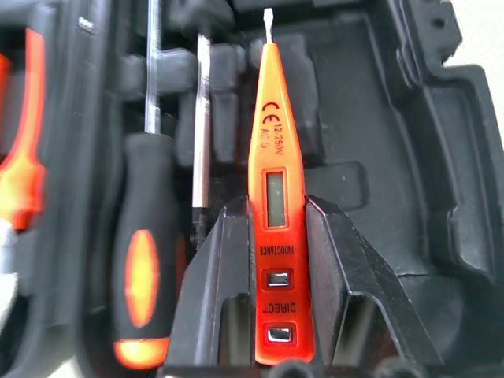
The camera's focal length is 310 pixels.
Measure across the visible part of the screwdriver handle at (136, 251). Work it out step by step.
True size ~ 2.3 cm
Edges: (114, 251), (176, 251)
Size in the image = 176 - 114 = 62 px
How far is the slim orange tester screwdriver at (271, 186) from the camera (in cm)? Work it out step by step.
True size ~ 1.7 cm
Edges: (247, 188), (305, 185)
Size in the image = sqrt((305 - 247)**2 + (188 - 185)**2) = 58 px
Depth = focal length * true size / size in the image = 310 * 1.7 / 58 = 9.1 cm
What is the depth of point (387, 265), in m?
0.067
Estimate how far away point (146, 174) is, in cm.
11.4
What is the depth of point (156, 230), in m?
0.107
